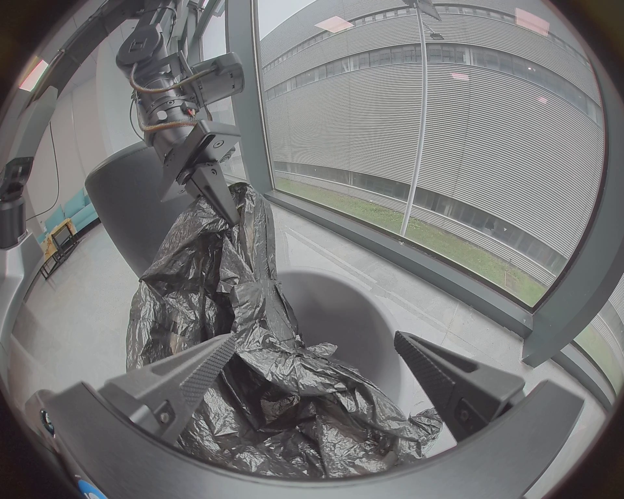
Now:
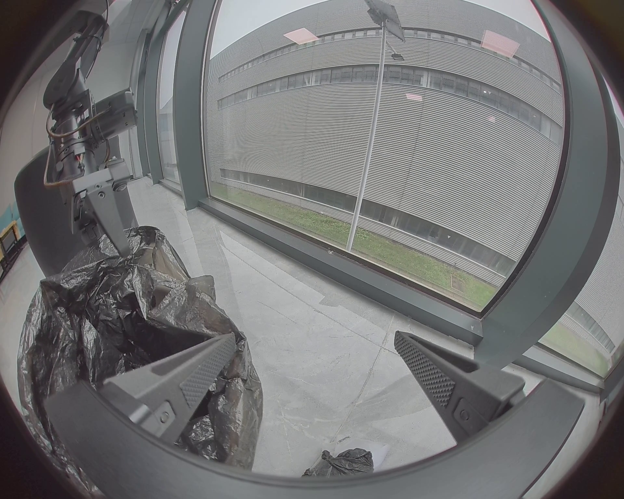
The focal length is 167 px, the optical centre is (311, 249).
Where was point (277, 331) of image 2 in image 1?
hidden
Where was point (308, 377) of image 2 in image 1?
hidden
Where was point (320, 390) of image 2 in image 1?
hidden
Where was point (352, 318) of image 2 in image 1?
[423, 304]
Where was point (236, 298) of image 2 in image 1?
hidden
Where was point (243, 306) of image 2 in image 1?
hidden
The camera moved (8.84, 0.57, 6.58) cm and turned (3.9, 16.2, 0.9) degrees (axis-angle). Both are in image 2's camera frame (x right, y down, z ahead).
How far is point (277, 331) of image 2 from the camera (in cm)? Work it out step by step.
In image 1: hidden, so can't triangulate
Depth by eye ≈ 34.4 cm
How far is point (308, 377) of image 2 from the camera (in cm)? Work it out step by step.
In image 1: hidden, so can't triangulate
Depth by eye ≈ 26.7 cm
